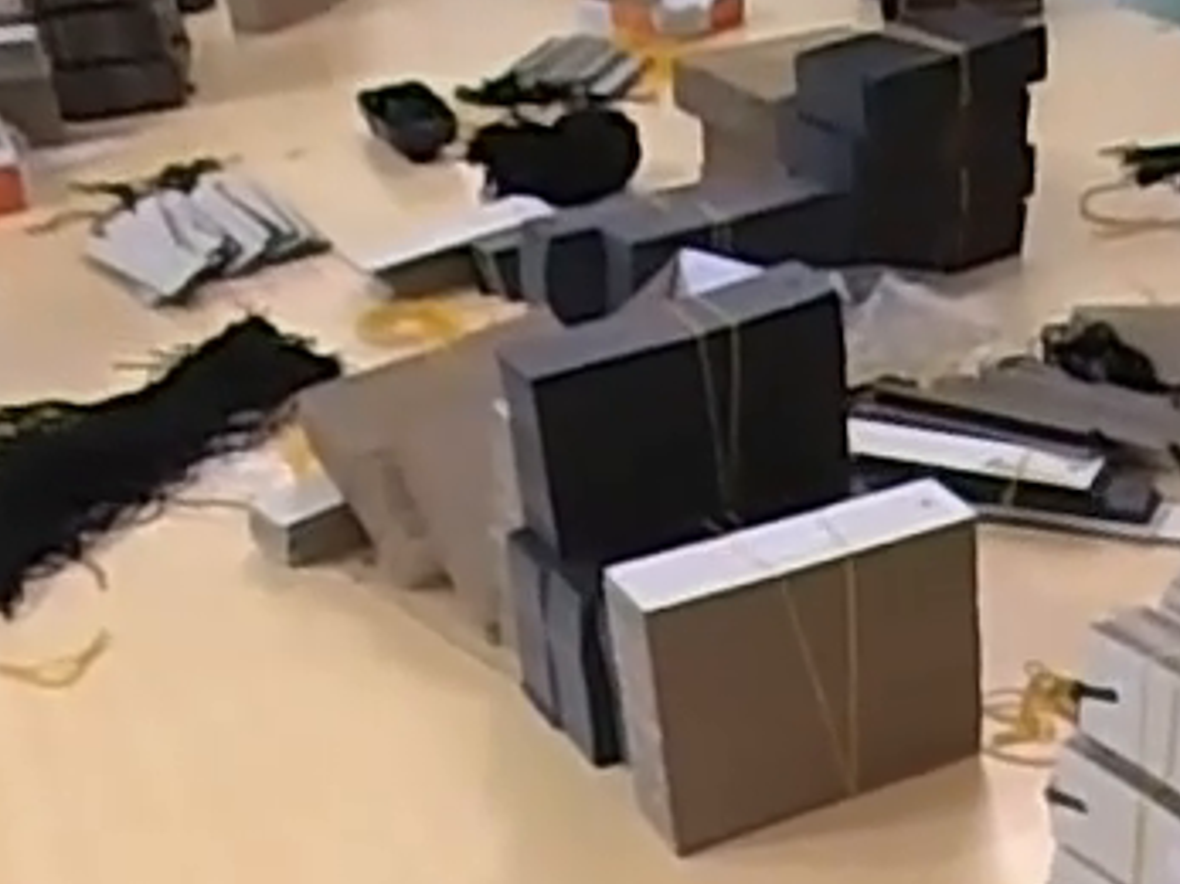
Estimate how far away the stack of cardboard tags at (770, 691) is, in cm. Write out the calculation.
Opposite edges: (618, 717), (979, 613)
Physical size ~ 13.1 cm
Apparent size = sqrt((979 - 618)**2 + (717 - 613)**2) = 376 px
Focal length ~ 1970 px
Depth = focal length * physical size / apparent size = 1970 * 13.1 / 376 = 68.6 cm
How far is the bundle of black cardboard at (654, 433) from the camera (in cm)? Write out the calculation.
Opposite edges: (511, 456), (846, 378)
Physical size ~ 12.8 cm
Apparent size = sqrt((846 - 511)**2 + (456 - 378)**2) = 344 px
Depth = focal length * physical size / apparent size = 1970 * 12.8 / 344 = 73.3 cm
